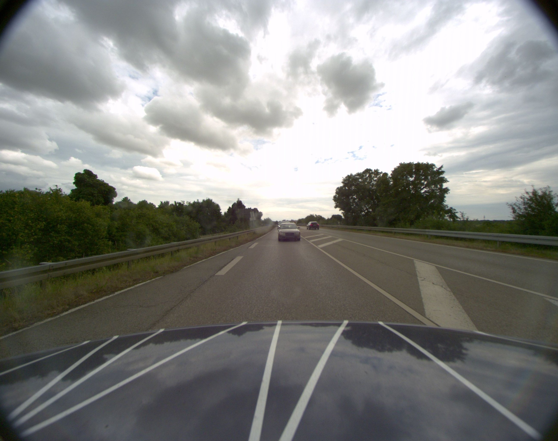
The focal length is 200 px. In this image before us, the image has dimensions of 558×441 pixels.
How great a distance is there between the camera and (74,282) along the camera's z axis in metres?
4.65

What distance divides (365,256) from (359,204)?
24356 mm

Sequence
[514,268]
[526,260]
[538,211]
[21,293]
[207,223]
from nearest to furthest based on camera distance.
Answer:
[21,293] < [514,268] < [526,260] < [538,211] < [207,223]

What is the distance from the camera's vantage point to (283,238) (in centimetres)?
1520

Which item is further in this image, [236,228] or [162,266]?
[236,228]

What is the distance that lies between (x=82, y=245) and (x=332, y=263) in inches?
635

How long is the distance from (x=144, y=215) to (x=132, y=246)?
6.02m

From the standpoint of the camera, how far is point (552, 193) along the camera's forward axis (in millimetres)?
8483

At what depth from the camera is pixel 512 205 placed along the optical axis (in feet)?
31.0

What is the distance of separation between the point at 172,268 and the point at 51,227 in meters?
10.9

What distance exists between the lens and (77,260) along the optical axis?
12374 millimetres

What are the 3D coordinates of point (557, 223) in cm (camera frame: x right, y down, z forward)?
(1130, 5, 798)

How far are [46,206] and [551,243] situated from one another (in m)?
24.9

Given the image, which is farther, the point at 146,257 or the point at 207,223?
the point at 207,223

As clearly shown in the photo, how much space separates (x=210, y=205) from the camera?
160 ft

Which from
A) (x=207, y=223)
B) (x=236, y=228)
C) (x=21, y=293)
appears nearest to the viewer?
(x=21, y=293)

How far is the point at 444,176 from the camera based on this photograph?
72.0 feet

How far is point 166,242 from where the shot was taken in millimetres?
20894

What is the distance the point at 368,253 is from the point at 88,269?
9956 mm

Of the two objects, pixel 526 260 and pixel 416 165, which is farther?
pixel 416 165

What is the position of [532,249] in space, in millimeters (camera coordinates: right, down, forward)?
(11285, 1184, 8766)

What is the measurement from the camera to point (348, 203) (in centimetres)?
3282

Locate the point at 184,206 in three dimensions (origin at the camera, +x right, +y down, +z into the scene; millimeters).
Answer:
(-27404, -4532, 56316)
